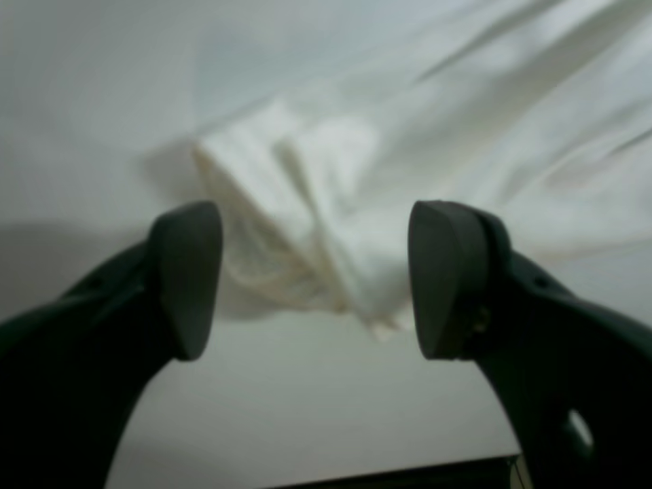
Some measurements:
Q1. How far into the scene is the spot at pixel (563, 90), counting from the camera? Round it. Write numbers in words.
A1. Seven inches

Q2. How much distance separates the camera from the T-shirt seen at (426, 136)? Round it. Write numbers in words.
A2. Seven inches

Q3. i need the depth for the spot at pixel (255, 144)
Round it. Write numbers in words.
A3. Seven inches

